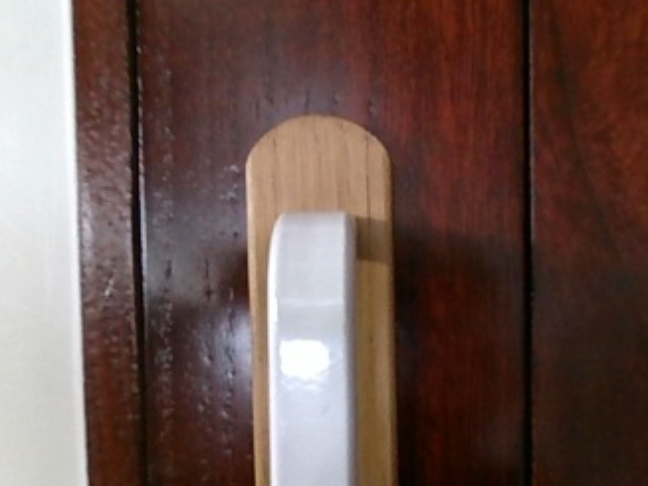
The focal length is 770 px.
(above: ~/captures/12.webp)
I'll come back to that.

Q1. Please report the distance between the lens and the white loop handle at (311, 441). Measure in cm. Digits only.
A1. 13.3

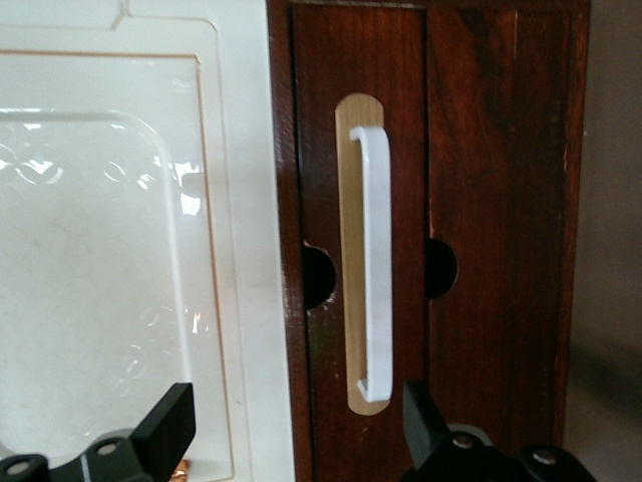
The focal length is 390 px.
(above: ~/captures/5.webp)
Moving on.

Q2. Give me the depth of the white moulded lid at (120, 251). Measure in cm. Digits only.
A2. 22.8

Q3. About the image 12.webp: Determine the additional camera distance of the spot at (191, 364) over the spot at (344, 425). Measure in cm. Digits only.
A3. 3.3

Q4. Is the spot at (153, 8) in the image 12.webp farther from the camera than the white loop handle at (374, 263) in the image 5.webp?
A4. no

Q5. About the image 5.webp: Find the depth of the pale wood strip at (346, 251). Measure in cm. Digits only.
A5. 24.5

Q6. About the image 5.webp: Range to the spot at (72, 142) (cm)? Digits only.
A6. 21.3

